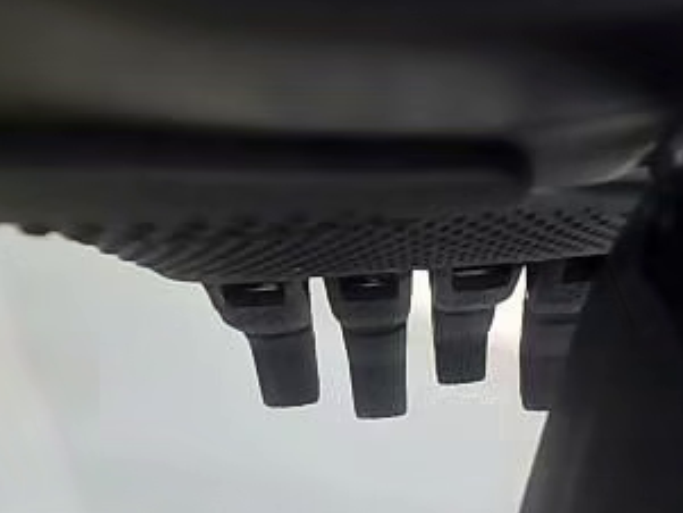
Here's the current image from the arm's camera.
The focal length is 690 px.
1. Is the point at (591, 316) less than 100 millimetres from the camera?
Yes.
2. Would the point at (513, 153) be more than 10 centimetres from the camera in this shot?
No.
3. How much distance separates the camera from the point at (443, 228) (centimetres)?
The depth is 8.1 centimetres.
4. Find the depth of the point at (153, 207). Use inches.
About 2.8 inches from the camera.
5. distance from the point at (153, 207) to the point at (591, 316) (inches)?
Roughly 1.8 inches in a straight line.
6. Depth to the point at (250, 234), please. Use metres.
Roughly 0.082 metres from the viewpoint.
